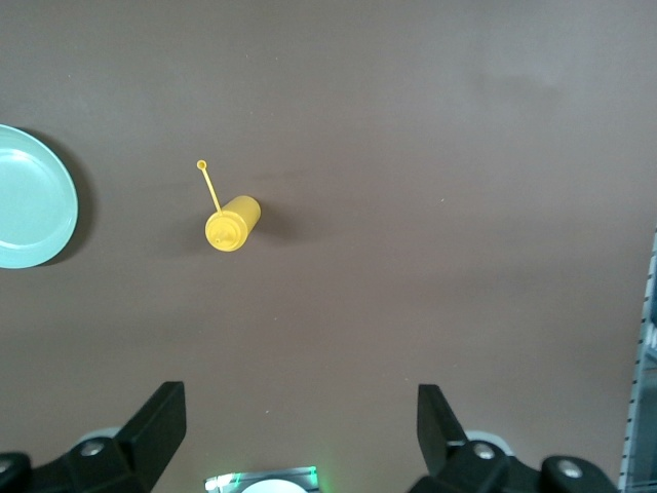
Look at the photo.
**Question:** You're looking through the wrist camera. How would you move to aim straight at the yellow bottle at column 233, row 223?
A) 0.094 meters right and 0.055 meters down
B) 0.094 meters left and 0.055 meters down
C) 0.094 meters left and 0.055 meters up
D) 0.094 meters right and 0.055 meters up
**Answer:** C

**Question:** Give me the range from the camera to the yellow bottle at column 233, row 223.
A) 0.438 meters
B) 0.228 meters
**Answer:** A

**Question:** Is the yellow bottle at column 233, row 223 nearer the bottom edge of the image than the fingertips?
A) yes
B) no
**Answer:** B

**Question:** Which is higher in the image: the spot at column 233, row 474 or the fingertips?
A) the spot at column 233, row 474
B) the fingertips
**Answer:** B

